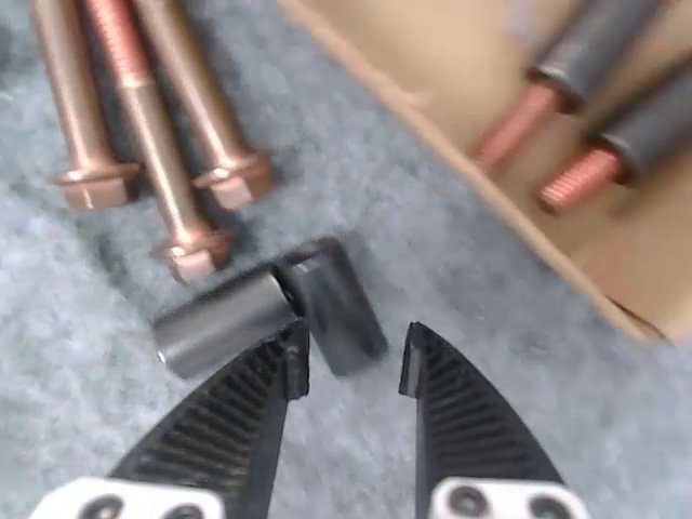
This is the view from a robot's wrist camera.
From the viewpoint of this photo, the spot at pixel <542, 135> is 13.8 cm away.
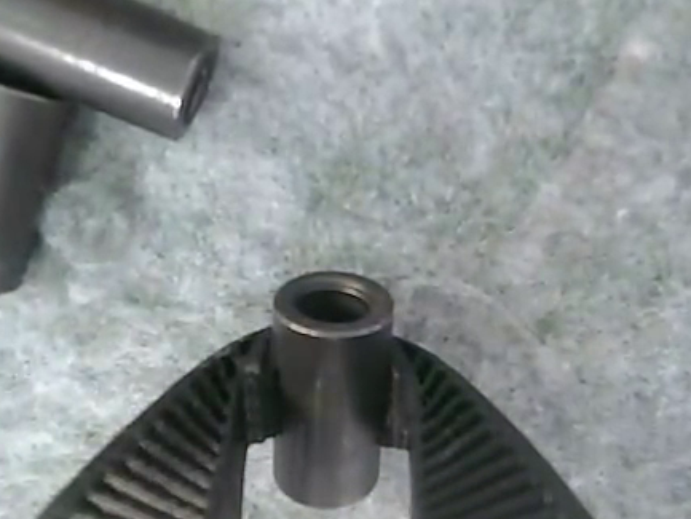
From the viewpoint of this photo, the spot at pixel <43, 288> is 13.4 cm away.
